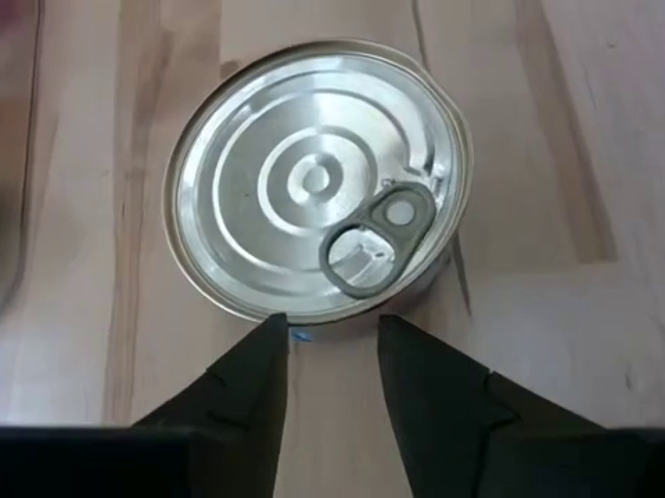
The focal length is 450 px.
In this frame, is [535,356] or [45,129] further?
[45,129]

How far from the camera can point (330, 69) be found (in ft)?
0.42

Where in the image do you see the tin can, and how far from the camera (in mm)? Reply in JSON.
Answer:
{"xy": [316, 194], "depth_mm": 122}

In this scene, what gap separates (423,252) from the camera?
115 mm

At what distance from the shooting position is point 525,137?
15.3cm

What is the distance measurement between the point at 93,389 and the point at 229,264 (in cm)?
8.2

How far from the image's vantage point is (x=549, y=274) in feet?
0.45

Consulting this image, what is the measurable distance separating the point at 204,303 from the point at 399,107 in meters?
0.09

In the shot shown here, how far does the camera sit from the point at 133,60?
0.669 feet

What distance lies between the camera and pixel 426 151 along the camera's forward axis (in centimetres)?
12.0

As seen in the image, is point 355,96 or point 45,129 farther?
point 45,129

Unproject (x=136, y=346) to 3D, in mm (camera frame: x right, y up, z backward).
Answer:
(-71, -35, -156)

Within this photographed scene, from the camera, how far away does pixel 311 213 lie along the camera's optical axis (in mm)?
121

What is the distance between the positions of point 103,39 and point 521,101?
0.638 ft

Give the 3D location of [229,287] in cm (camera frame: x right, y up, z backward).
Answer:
(-2.8, -1.0, -11.8)

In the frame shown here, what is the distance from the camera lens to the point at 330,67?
12.7cm

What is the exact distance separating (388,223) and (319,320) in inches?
1.20

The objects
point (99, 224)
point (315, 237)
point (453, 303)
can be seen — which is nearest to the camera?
point (315, 237)
